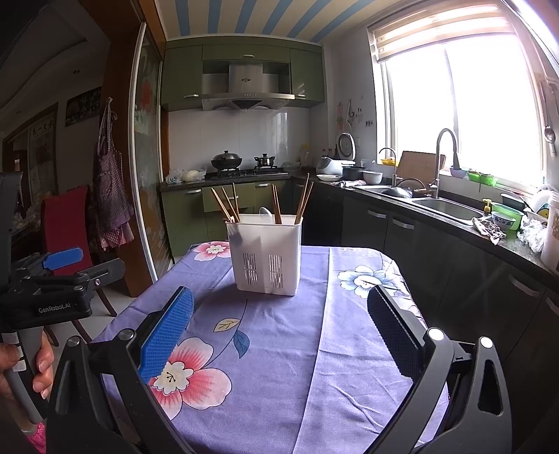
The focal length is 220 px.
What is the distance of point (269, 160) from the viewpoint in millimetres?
2250

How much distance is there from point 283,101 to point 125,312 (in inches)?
91.70

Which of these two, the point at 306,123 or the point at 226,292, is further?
the point at 306,123

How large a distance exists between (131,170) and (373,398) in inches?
61.54

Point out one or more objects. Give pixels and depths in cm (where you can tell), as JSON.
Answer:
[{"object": "red chair", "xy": [66, 223]}, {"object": "white spoon", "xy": [265, 211], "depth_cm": 45.3}, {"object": "purple flowered tablecloth", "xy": [279, 331], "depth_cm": 34.6}, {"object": "sink", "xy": [447, 209], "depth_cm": 94.3}, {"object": "white slotted utensil holder", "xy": [265, 254], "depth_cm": 41.7}]

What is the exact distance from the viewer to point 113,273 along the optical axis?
14.3 cm

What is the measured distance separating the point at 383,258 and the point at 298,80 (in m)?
2.223

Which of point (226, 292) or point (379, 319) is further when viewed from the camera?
point (226, 292)

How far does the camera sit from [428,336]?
62mm

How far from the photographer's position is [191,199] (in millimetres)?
1885

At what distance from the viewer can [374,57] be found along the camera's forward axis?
1346mm

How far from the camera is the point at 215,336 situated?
0.333m

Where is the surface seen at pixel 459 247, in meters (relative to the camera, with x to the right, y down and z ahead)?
(0.654, 0.062, 0.569)

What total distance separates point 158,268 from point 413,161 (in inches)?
84.73

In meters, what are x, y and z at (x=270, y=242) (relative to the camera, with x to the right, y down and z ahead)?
(-0.013, 0.023, 0.404)

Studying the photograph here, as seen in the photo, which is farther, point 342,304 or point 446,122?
point 446,122

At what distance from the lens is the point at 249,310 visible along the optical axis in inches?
15.80

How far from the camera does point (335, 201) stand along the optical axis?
4.660 feet
